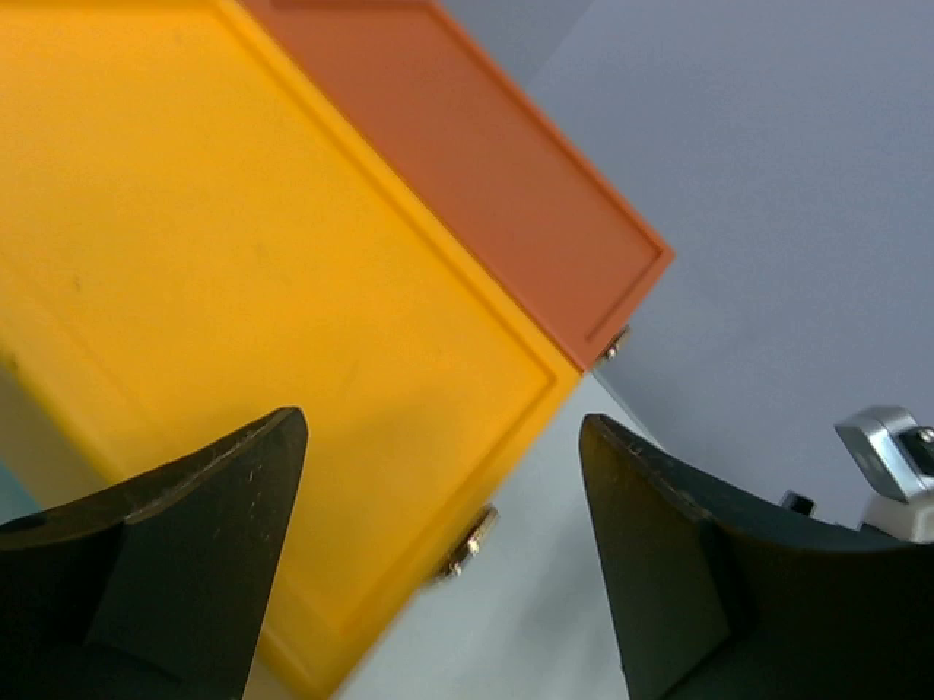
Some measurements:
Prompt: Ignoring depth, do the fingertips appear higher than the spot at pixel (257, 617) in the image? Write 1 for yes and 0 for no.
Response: 1

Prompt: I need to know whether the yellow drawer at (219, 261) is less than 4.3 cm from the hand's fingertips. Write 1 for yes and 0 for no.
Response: 0

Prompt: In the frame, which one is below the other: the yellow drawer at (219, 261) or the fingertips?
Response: the fingertips

